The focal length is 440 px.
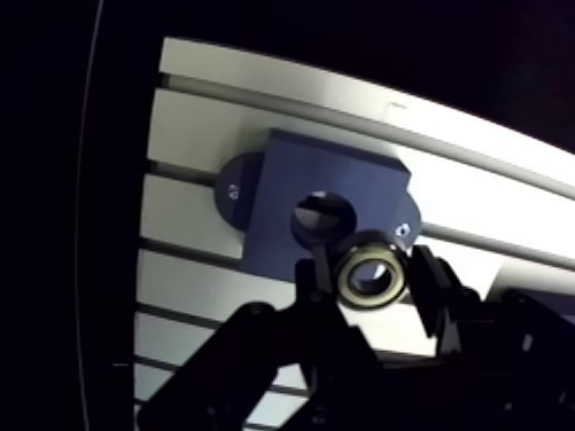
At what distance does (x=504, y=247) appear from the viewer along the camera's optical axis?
0.891 ft

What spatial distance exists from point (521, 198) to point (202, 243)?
0.658 feet

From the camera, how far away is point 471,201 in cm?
25.1

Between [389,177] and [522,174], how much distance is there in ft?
0.335

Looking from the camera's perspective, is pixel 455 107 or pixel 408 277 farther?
pixel 455 107

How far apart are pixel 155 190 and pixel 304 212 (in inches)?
3.44

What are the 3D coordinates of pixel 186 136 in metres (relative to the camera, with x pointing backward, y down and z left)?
(-0.236, -0.043, 0.056)

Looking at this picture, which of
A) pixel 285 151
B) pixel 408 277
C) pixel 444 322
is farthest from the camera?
pixel 285 151

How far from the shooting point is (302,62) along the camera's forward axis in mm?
222

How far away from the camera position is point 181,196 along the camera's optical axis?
250 millimetres

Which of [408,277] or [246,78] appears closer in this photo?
[408,277]

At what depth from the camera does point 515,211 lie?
0.831 feet

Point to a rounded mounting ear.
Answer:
(231, 193)

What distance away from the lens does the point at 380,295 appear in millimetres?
174

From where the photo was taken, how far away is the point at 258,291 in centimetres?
27.6

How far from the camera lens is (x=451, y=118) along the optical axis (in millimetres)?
231

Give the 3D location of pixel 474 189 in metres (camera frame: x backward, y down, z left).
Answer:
(-0.248, -0.016, -0.112)

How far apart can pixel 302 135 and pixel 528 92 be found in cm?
13.8
